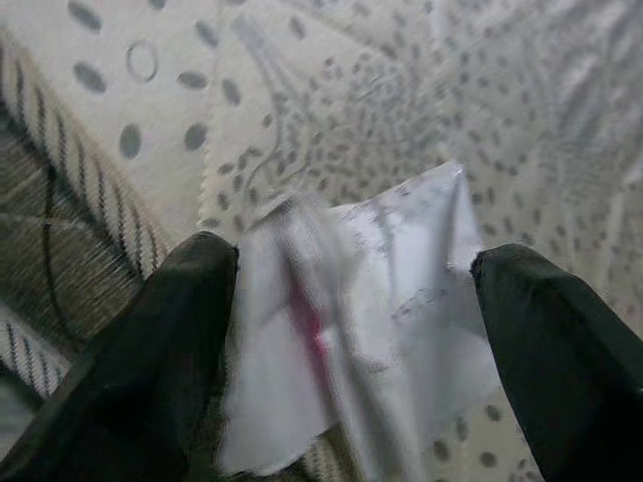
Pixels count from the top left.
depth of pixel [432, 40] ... 0.184 m
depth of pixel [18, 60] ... 0.093 m
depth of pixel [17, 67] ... 0.093 m
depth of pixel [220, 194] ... 0.112 m
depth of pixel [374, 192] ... 0.144 m
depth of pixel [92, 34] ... 0.103 m
